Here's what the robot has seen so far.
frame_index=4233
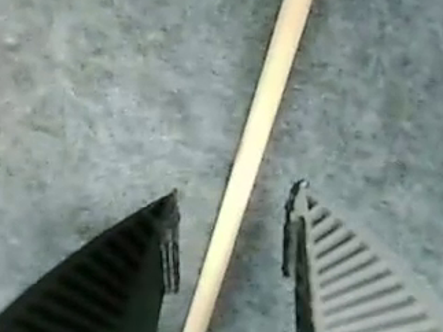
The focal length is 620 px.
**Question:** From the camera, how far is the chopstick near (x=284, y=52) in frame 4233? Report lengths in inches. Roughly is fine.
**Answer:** approximately 5 inches

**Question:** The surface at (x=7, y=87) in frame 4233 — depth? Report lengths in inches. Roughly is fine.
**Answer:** approximately 6 inches

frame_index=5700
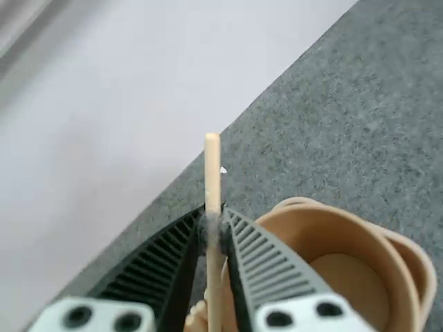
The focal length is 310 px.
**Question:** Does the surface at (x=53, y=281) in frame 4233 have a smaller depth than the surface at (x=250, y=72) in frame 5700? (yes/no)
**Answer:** yes

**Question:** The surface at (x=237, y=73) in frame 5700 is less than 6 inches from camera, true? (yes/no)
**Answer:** no

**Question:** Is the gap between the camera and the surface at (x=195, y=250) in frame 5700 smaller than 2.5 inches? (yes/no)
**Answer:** no

